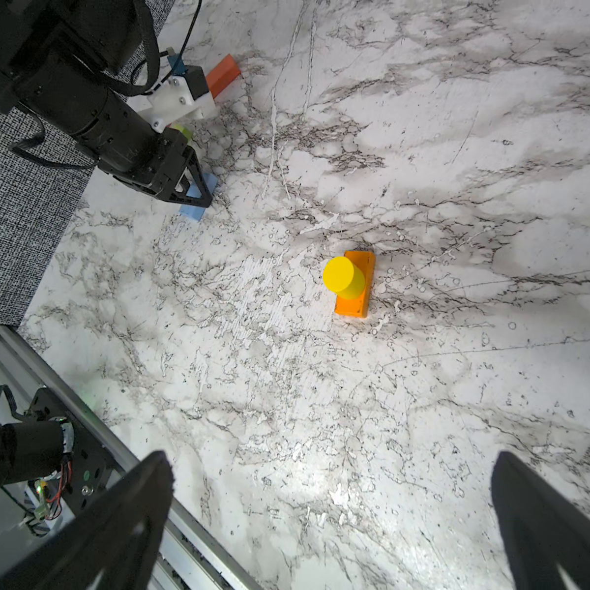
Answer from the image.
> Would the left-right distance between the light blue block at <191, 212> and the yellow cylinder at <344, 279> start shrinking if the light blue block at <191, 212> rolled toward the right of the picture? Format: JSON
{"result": "yes"}
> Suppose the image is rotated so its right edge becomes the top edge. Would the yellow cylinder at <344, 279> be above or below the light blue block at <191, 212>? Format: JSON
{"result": "above"}
